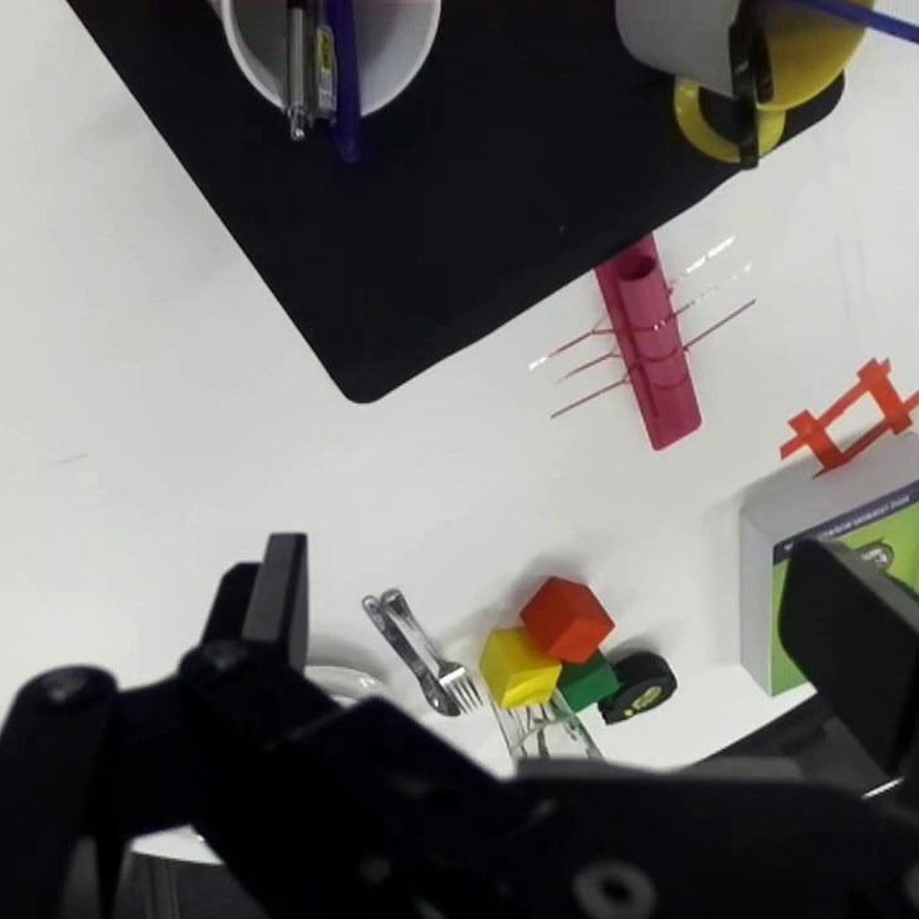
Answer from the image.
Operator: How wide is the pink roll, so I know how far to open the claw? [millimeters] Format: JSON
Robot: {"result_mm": 41}
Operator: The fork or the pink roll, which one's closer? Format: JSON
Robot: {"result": "pink roll"}
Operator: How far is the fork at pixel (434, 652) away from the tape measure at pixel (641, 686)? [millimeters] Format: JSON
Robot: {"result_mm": 227}
